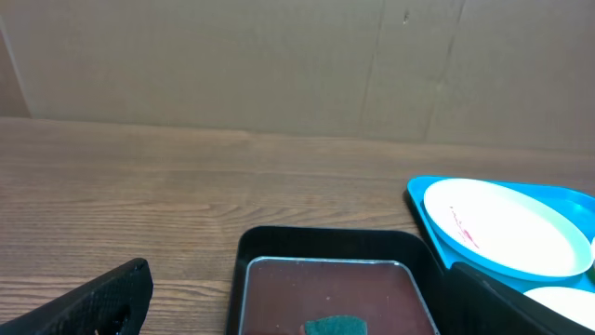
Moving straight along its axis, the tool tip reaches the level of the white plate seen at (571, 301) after 129 millimetres.
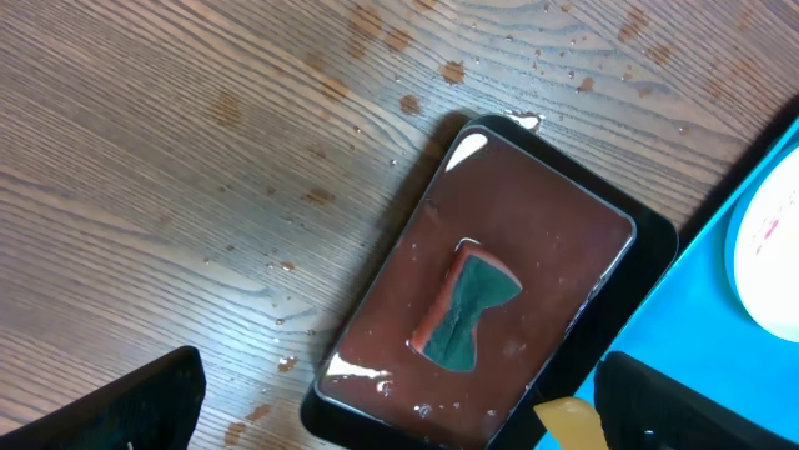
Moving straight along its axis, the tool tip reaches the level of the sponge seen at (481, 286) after 196 millimetres.
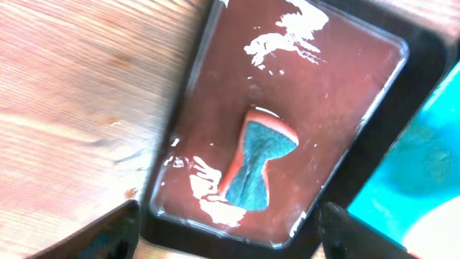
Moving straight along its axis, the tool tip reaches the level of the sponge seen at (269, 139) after 108 millimetres.
